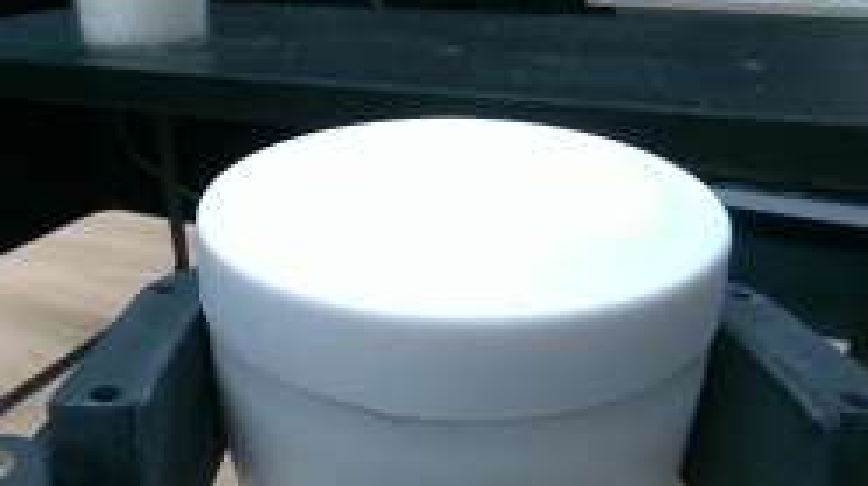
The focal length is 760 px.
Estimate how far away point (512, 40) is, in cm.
32.2
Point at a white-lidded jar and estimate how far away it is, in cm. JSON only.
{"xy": [467, 267], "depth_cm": 6.7}
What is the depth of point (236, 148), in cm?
165.9
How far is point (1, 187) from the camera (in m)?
1.44
